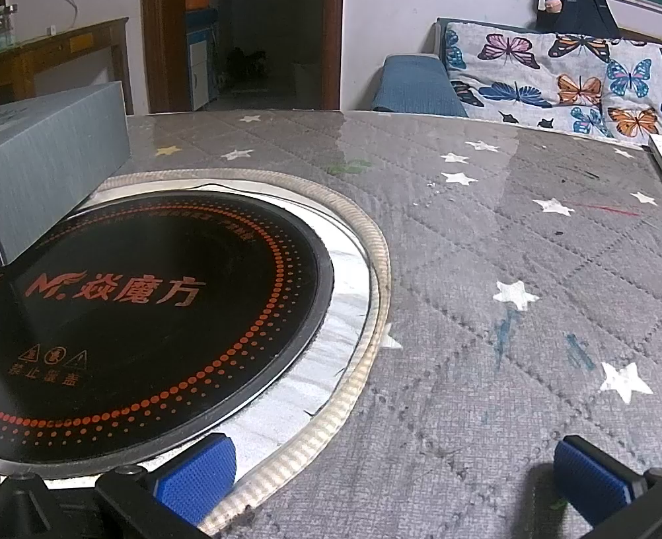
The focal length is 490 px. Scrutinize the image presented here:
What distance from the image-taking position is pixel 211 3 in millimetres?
3229

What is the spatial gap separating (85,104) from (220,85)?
3.417 m

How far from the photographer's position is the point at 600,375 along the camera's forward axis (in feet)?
0.556

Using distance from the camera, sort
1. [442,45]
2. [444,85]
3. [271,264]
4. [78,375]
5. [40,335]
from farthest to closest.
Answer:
[442,45] > [444,85] > [271,264] > [40,335] > [78,375]

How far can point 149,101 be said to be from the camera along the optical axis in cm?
207.9

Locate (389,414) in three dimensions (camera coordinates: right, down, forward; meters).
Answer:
(0.019, 0.049, 0.160)

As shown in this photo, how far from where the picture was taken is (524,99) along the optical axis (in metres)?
1.568

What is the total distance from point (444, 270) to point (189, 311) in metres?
0.123

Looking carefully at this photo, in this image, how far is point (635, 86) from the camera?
1.502m

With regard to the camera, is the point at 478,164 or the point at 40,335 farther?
the point at 478,164

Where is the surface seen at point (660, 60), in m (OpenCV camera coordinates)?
(1.242, -0.864, 1.474)

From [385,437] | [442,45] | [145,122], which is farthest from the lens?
[442,45]

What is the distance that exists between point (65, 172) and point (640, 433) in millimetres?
320

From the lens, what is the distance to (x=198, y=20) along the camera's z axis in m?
2.841

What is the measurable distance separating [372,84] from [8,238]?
1.901 m

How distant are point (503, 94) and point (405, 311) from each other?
1.610 m

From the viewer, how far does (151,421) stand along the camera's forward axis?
0.541 ft

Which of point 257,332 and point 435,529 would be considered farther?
point 257,332

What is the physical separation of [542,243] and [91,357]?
0.790 ft

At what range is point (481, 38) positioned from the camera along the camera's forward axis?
1.587 metres

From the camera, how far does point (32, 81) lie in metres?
1.315

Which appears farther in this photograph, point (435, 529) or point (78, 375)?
point (78, 375)

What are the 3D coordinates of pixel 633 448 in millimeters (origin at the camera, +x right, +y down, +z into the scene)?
(104, 61, 138)
